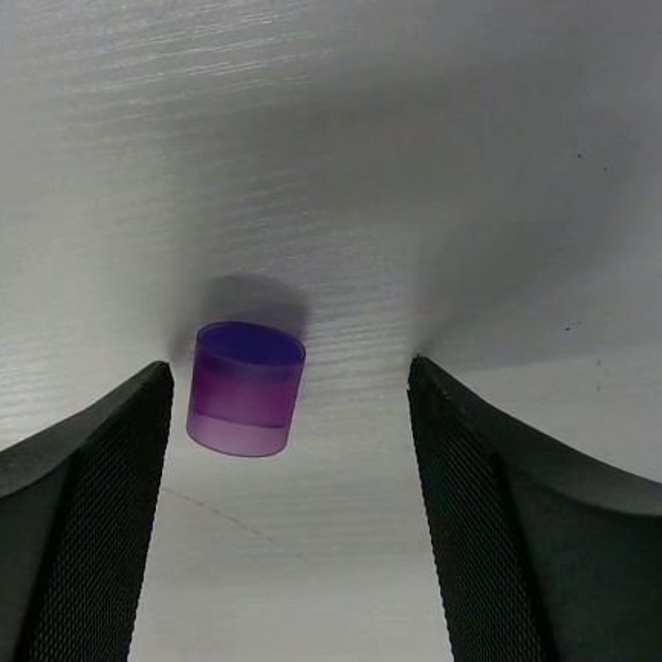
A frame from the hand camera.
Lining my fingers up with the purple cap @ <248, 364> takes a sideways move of 1 centimetre to the left.
